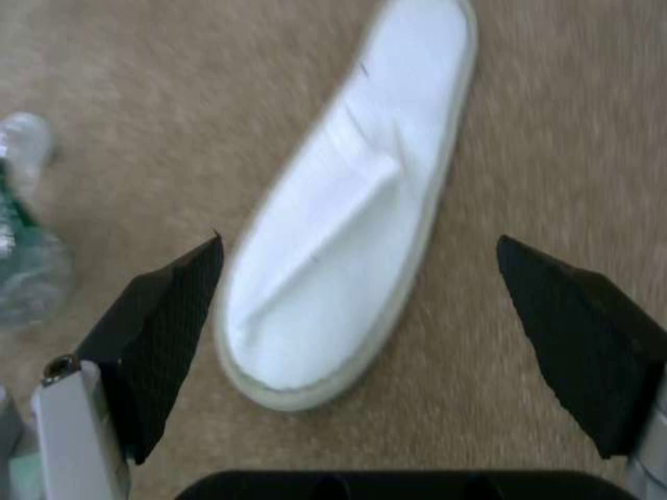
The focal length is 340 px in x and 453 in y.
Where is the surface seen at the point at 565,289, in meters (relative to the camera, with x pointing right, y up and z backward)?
(0.061, -0.008, -0.087)

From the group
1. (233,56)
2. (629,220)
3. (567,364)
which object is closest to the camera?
(567,364)

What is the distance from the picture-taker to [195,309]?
4.00 inches

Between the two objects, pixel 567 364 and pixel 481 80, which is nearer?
pixel 567 364

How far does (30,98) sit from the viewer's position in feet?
1.14

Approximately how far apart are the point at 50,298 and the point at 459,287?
288mm

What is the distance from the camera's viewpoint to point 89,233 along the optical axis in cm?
27.1

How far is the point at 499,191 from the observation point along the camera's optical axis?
209mm

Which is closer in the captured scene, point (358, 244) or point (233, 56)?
point (358, 244)

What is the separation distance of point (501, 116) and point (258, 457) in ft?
0.73

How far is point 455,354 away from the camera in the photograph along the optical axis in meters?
0.19

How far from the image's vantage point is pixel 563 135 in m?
0.21

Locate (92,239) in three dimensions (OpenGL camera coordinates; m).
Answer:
(-0.194, 0.005, -0.268)

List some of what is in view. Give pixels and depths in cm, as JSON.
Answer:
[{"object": "slipper", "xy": [341, 237], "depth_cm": 20.2}]

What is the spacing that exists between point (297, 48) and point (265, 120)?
59 mm

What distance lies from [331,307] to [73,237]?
0.23 meters

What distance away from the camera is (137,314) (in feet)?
0.26

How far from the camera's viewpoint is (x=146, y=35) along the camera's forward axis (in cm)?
33.8
